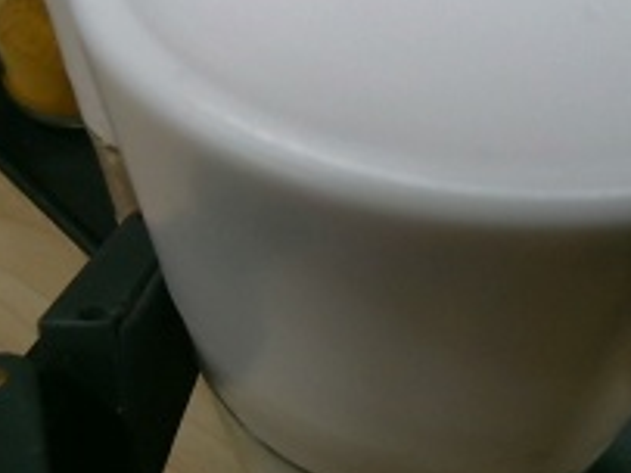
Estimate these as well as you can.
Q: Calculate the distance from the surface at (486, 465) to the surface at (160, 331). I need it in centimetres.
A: approx. 3.9 cm
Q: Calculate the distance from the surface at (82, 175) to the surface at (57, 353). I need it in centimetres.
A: approx. 22.4 cm
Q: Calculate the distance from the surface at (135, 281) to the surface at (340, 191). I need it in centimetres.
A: approx. 4.4 cm
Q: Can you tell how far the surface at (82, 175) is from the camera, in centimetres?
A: approx. 28.1 cm
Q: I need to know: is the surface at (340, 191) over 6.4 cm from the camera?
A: no
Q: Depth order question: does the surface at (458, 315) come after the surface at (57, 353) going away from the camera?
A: no
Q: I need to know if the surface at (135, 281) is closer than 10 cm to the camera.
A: yes
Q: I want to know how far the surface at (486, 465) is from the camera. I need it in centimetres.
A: approx. 6.7 cm
